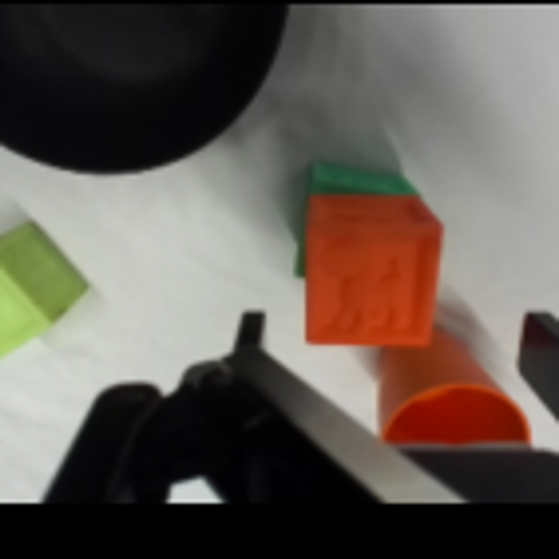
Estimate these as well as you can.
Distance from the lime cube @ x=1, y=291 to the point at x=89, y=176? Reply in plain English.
Straight line: 0.081 m.
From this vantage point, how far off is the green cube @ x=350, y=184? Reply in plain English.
Roughly 0.228 m.
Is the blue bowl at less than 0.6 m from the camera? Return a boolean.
I can't tell, because I don't see any blue bowl.
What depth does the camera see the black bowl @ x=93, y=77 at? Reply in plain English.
It's roughly 0.265 m from the lens.
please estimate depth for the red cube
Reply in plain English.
I'd say 0.185 m.
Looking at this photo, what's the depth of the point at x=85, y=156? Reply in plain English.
Close to 0.227 m.
